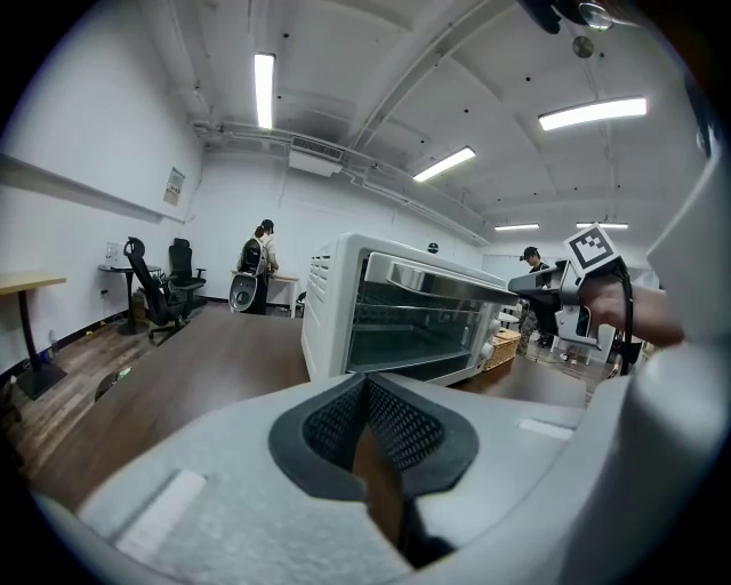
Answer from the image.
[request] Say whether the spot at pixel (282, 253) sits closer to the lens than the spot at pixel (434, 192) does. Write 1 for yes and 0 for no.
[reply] 1
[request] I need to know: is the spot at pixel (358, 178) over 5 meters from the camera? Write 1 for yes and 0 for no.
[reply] 0
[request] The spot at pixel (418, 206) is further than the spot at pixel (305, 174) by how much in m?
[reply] 0.76
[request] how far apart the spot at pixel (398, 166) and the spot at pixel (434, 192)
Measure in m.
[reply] 1.26
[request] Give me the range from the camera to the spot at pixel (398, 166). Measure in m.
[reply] 3.42
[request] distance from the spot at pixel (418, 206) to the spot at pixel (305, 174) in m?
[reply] 2.67
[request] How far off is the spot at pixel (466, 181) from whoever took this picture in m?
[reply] 3.42
